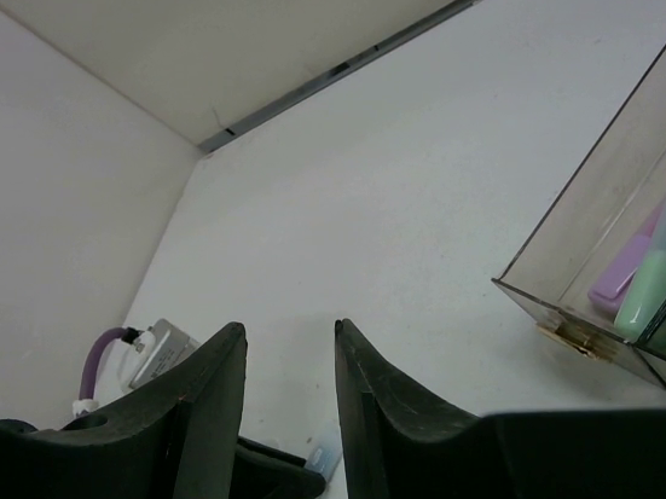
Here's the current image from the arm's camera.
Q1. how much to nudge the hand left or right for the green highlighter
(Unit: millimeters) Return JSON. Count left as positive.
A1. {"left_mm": -180}

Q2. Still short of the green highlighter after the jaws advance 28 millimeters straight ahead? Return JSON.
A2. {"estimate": true}

